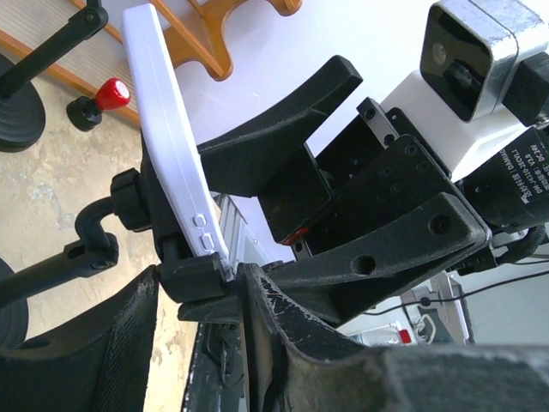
- Suppose someone pokes the label at pixel (x=533, y=163) so it slides left in the picture; does it go away from the centre or toward the centre of the frame?
- toward the centre
- Should someone push the label at pixel (x=533, y=163) leftward, as the camera sees it, to bring it within the gripper's reach?
- yes
